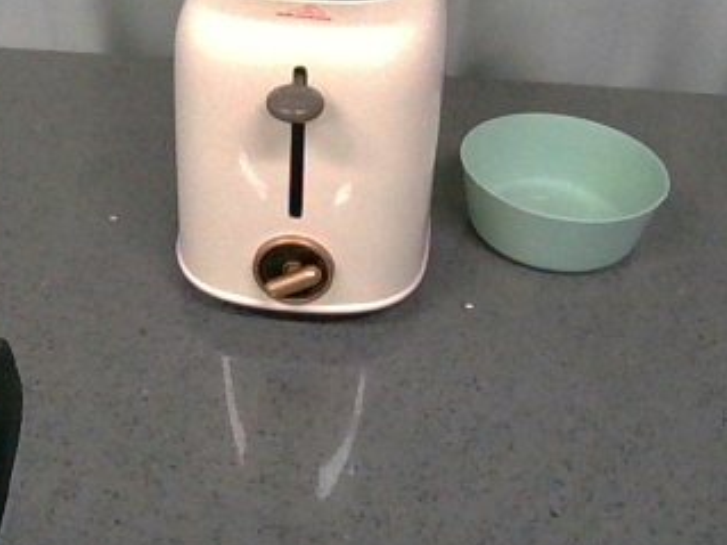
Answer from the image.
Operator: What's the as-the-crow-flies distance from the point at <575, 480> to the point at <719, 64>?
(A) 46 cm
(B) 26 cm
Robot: (A) 46 cm
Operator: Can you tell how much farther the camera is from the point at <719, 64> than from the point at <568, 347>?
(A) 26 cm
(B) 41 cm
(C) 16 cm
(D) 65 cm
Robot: (A) 26 cm
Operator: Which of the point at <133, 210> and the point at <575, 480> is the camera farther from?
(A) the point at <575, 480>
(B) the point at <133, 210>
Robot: (B) the point at <133, 210>
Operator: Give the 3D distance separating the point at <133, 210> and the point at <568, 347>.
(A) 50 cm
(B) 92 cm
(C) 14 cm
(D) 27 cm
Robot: (D) 27 cm
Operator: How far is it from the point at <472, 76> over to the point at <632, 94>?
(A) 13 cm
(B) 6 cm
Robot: (A) 13 cm
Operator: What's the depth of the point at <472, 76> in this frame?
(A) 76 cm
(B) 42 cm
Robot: (A) 76 cm
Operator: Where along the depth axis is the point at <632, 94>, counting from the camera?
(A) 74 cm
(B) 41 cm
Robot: (A) 74 cm
